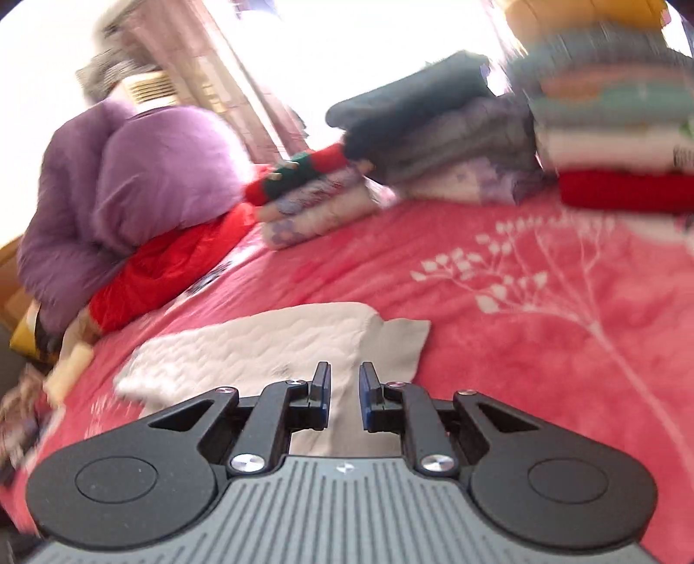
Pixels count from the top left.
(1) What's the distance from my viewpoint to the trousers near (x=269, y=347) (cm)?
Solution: Maybe 30.7 cm.
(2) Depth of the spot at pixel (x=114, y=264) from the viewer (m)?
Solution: Approximately 0.772 m.
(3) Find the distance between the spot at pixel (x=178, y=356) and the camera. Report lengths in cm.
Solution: The camera is 37.8 cm from the spot at pixel (x=178, y=356).
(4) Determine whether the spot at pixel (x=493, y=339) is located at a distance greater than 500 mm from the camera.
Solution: no
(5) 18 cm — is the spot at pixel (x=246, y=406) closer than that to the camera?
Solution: yes
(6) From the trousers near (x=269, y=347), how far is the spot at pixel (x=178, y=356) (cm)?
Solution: Just about 16.2 cm.
